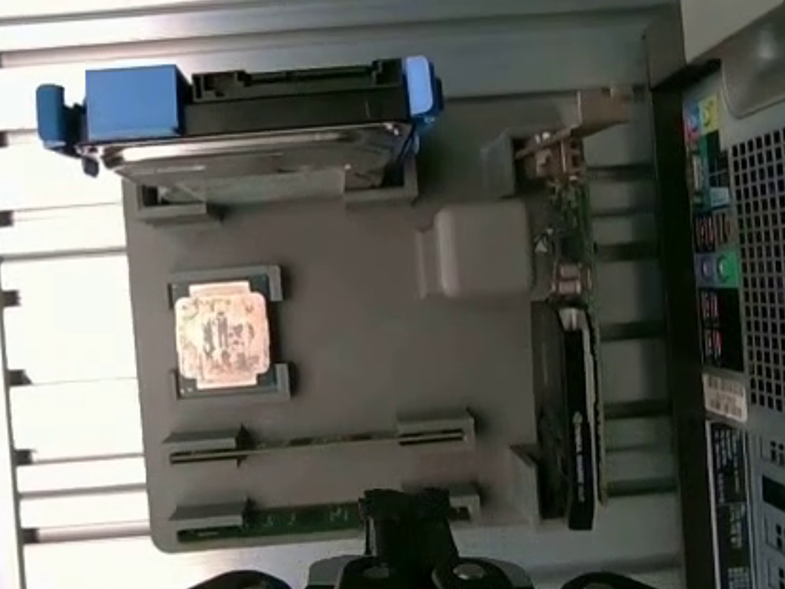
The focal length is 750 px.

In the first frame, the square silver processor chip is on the left.
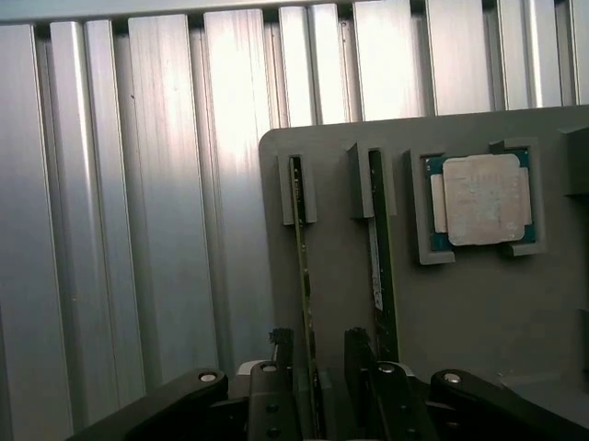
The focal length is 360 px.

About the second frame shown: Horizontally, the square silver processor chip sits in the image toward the right.
